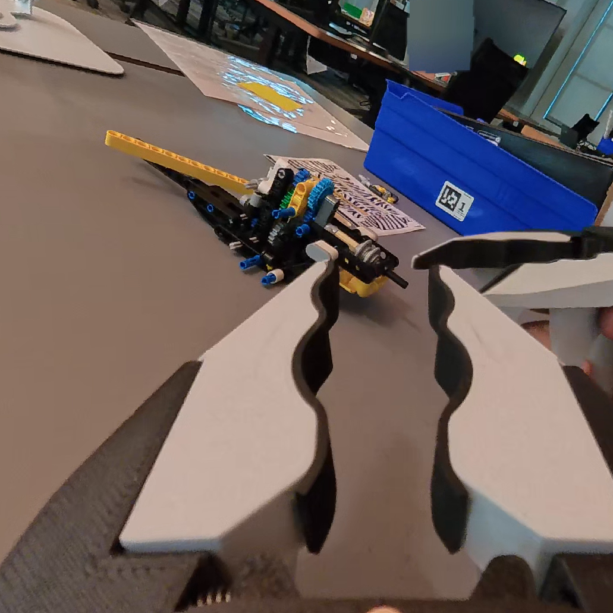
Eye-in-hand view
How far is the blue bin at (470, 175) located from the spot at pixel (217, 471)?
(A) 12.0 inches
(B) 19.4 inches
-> B
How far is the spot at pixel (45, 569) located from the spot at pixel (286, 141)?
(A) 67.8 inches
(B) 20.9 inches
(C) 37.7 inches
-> B
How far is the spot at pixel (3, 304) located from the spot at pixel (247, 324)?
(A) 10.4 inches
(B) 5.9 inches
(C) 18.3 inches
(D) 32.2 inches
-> B
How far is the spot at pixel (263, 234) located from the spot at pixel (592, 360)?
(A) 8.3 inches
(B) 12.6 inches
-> A
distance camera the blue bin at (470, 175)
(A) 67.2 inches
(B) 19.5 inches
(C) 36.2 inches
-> B
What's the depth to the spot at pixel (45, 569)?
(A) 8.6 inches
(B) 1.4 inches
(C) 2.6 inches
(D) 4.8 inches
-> C
